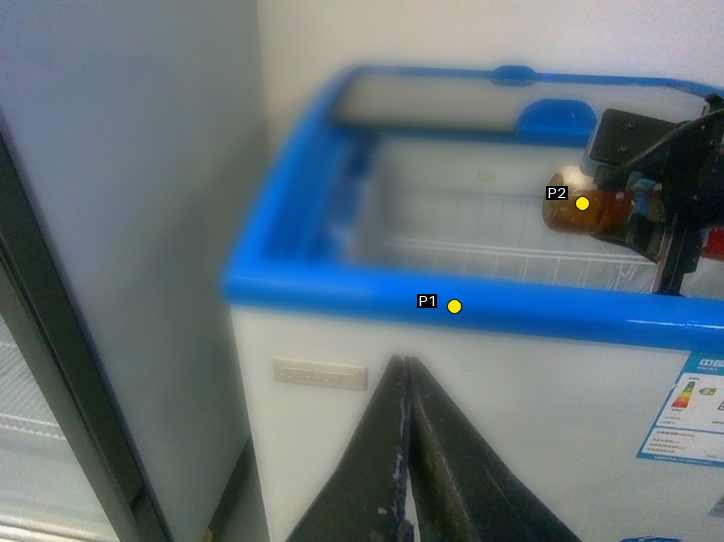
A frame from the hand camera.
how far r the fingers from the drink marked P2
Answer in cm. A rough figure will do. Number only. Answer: 29
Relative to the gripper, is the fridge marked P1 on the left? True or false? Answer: false
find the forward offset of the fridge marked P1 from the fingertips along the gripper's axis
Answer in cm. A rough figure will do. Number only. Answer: 16
